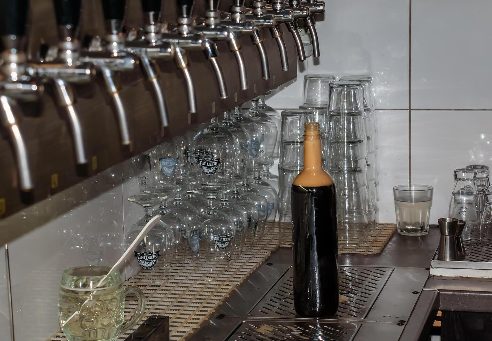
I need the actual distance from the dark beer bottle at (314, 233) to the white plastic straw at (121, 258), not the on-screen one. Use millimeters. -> 301 mm
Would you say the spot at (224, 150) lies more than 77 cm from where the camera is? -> yes
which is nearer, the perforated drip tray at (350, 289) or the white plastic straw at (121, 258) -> the white plastic straw
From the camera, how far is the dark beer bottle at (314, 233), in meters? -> 1.501 m
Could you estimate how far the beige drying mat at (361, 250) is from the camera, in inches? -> 75.3 in
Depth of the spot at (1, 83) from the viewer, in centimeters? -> 104.8 cm
